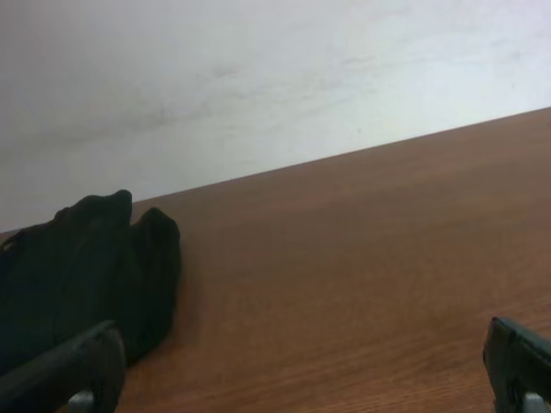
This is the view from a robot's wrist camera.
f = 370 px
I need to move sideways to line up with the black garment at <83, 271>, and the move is 19.6 cm to the left.
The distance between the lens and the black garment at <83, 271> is 32.4 cm.
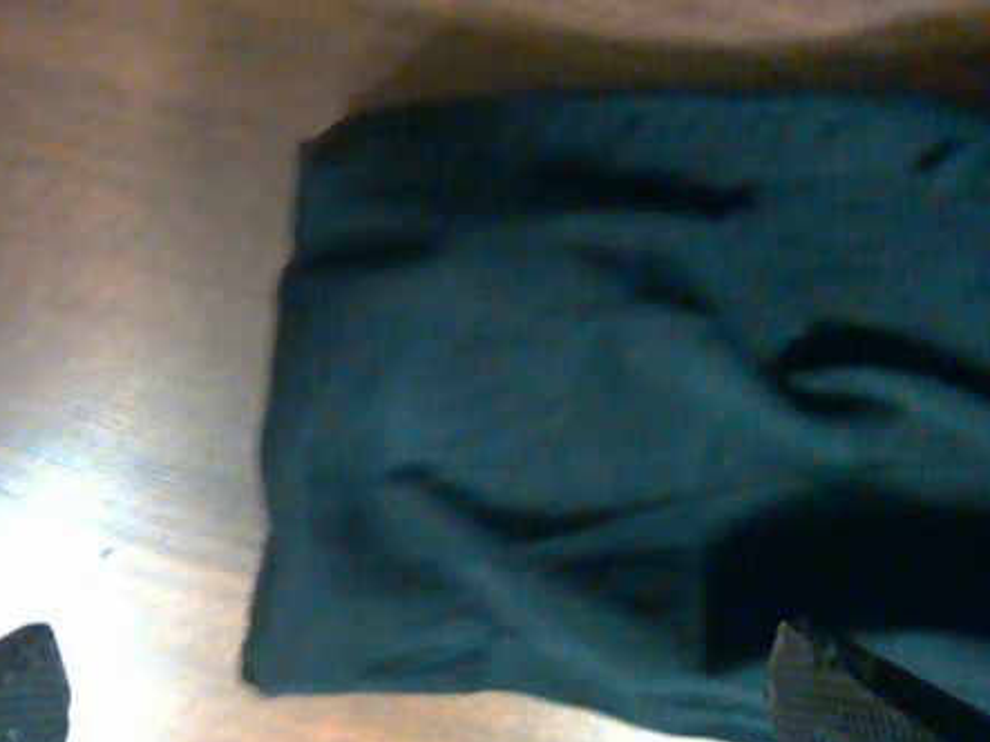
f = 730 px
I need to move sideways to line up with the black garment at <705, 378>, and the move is 7.6 cm to the right.
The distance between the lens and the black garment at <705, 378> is 19.3 cm.
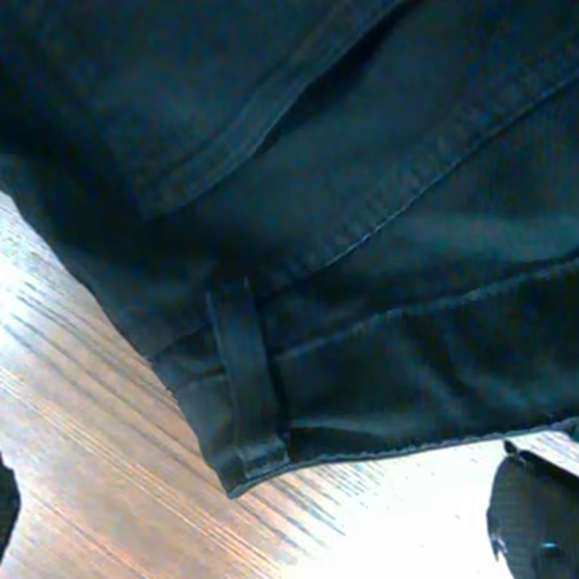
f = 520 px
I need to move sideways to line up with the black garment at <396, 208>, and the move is 5.3 cm to the right.
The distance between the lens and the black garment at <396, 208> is 19.3 cm.
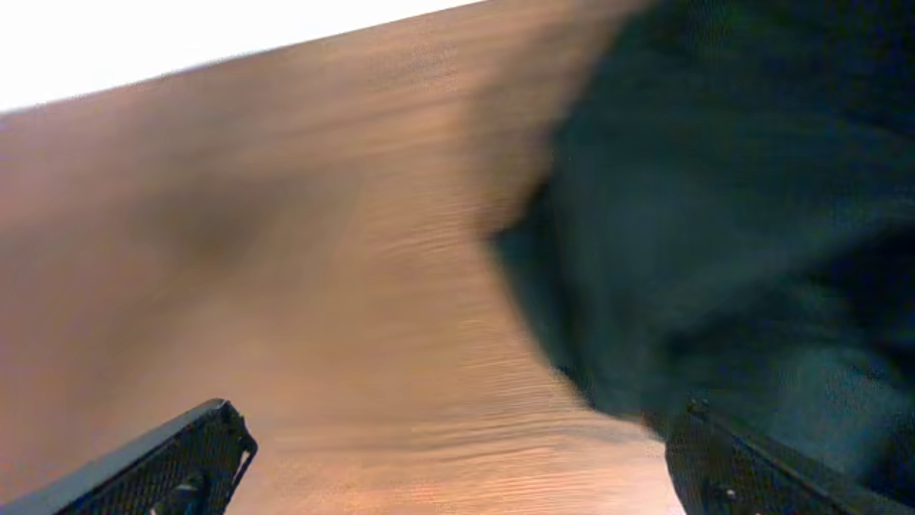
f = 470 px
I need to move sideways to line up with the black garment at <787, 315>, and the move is 17.3 cm to the right.
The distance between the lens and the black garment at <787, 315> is 24.0 cm.
